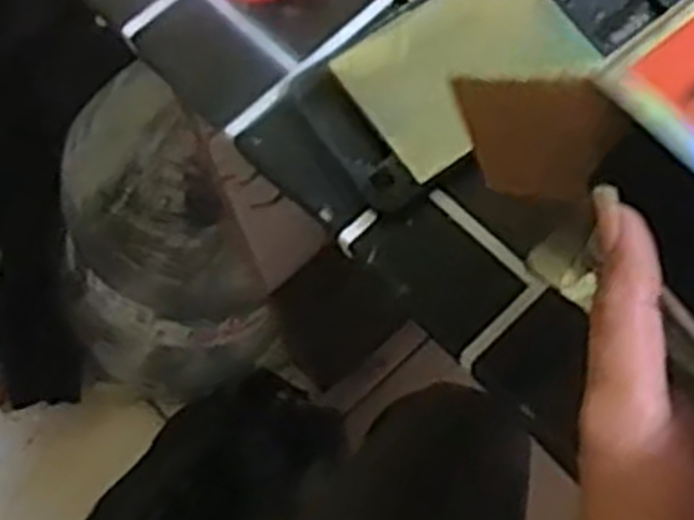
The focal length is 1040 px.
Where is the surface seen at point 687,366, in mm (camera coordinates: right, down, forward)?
(103, 32, 309)

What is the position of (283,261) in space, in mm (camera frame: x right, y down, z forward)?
(-54, 2, 902)

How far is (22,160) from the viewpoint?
117.3 centimetres

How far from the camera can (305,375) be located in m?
1.16

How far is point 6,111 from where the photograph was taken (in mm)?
1179

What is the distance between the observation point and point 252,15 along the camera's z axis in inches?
18.31

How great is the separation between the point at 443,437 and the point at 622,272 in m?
0.42

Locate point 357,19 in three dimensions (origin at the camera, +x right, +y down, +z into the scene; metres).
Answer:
(0.005, -0.106, 0.458)

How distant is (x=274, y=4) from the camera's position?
1.533 ft

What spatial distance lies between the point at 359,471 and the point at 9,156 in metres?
0.66

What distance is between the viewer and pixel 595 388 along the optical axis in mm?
280

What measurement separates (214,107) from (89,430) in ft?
2.65

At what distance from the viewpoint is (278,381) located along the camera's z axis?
44.07 inches

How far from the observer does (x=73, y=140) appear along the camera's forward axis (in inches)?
37.75

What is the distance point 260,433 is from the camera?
1.01 metres
